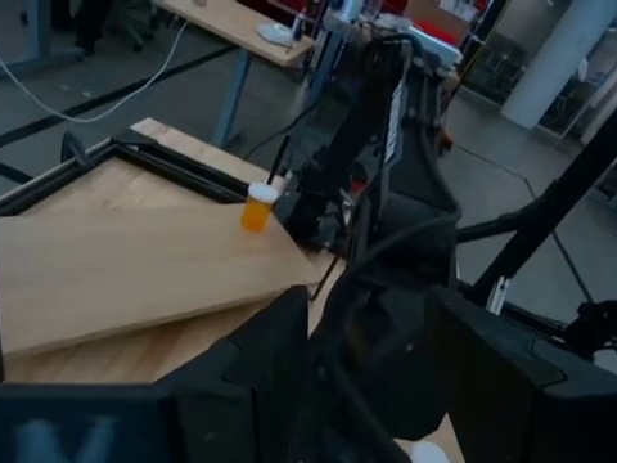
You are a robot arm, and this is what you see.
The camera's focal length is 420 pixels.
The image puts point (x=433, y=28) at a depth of 2.6 m.
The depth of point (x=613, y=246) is 4.1 m.
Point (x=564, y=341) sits 0.8 m from the camera.
